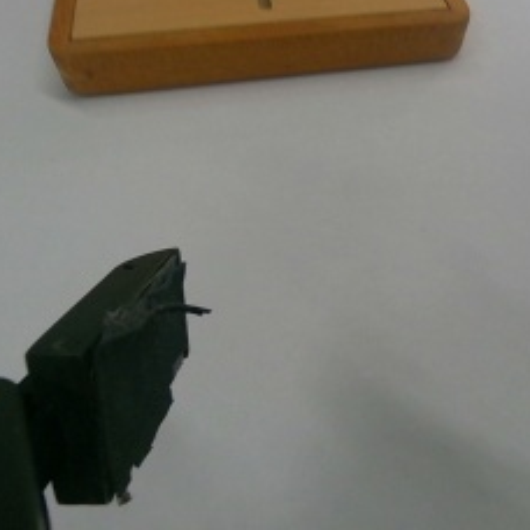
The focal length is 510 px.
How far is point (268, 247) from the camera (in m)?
0.172
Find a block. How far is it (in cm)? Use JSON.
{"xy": [256, 26], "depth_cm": 20.4}
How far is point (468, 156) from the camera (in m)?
0.199
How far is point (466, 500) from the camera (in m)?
0.132
